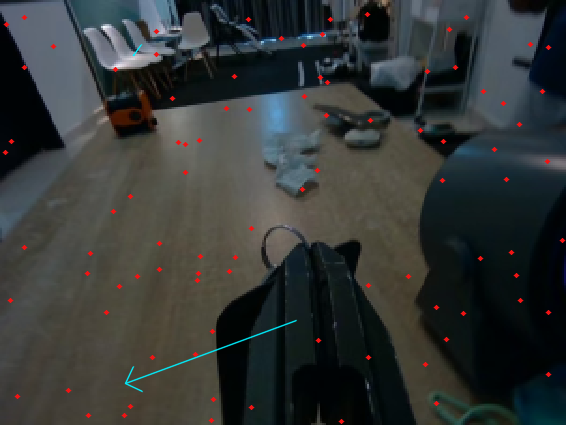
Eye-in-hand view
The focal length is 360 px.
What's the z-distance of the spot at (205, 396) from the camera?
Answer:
11.1 inches
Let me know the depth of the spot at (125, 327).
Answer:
13.6 inches
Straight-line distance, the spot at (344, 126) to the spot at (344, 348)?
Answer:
25.0 inches
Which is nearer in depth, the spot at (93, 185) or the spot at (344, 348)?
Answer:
the spot at (344, 348)
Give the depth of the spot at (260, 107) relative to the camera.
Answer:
33.5 inches
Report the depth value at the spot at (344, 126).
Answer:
26.2 inches
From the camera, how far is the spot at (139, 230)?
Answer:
18.9 inches
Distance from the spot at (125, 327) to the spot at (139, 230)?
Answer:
6.5 inches
